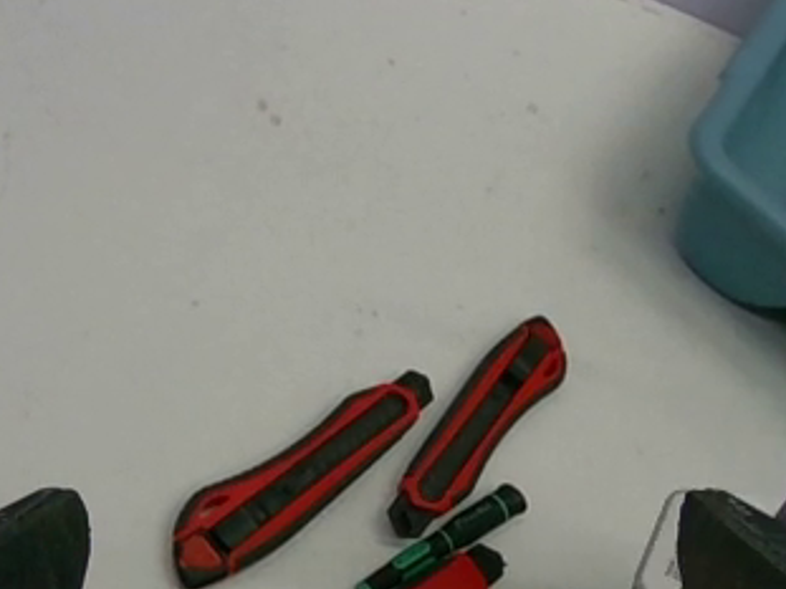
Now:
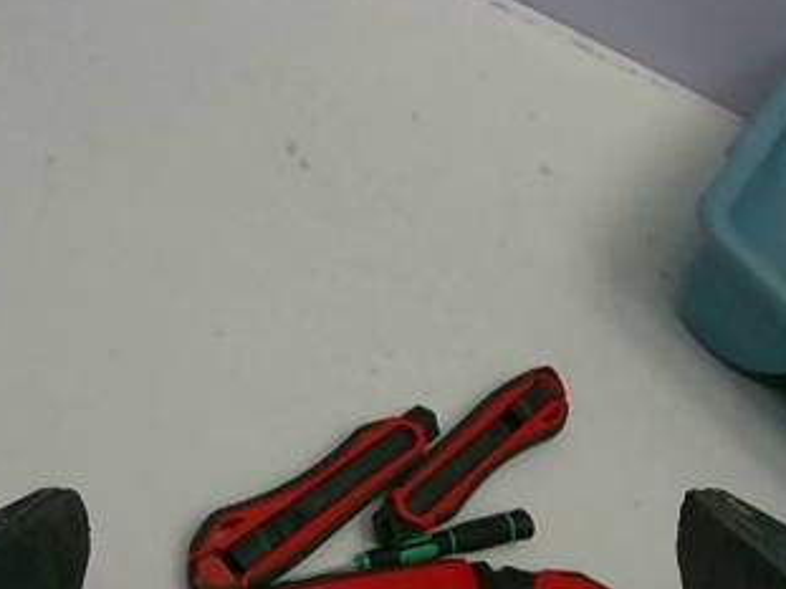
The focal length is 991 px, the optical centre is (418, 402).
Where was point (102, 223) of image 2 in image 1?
[66, 198]
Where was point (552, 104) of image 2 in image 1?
[536, 39]
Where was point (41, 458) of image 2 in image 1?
[17, 447]
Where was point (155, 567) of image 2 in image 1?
[140, 550]
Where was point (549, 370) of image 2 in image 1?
[543, 320]
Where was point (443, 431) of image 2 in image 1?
[437, 396]
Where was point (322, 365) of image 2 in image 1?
[304, 330]
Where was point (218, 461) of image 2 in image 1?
[200, 437]
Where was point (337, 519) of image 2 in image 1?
[327, 492]
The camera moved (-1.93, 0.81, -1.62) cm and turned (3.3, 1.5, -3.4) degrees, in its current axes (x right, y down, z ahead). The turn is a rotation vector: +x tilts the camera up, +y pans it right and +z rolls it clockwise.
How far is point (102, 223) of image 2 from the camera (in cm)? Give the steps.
In image 1: (66, 198)
Lens distortion: small
Corrected for the turn = (66, 198) rotated by (-3.3, -1.5, 3.4) degrees = (52, 234)
Shift in x = 52 - 102 = -50 px
Pixels from centre = 52 - 418 = -366 px
Depth = (focal length * move right - pixels from centre * move ahead) / shift = (991 * (-1.93) - (-366) * (-1.62)) / (-50) = (-1912.63 - 592.92) / (-50) = -2505.55 / (-50) = 50.1 cm
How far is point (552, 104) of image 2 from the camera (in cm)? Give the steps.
In image 1: (536, 39)
Lens distortion: small
Corrected for the turn = (536, 39) rotated by (-3.3, -1.5, 3.4) degrees = (527, 110)
Shift in x = 527 - 552 = -25 px
Pixels from centre = 527 - 418 = 109 px
Depth = (focal length * move right - pixels from centre * move ahead) / shift = (991 * (-1.93) - 109 * (-1.62)) / (-25) = (-1912.63 - (-176.58)) / (-25) = -1736.05 / (-25) = 69.4 cm
